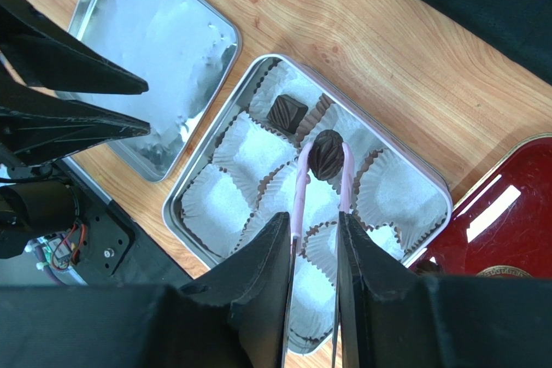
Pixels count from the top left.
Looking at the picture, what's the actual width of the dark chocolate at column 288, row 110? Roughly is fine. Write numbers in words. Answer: Twenty-eight millimetres
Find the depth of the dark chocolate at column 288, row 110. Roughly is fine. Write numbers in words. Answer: Two hundred ninety-five millimetres
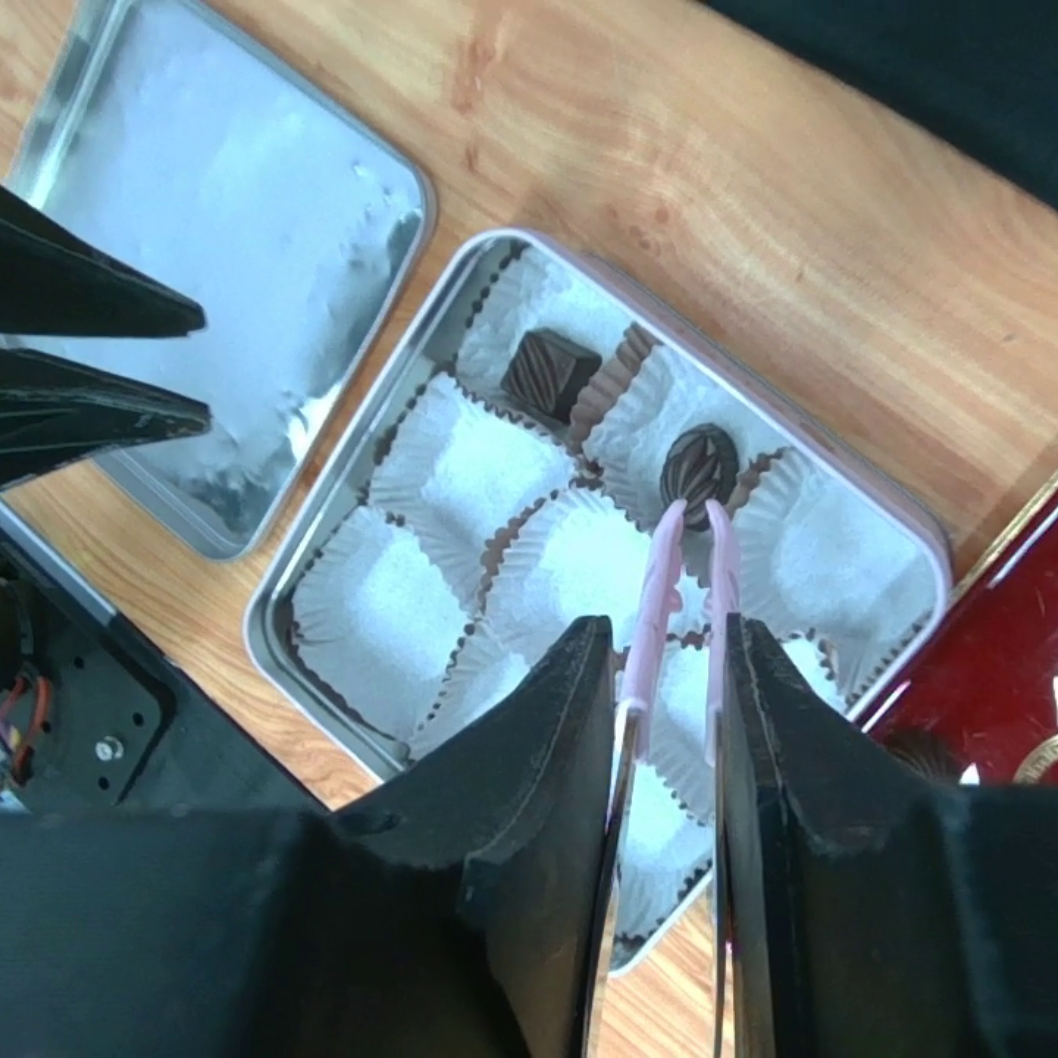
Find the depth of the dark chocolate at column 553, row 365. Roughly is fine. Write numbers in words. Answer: Three hundred twenty-four millimetres
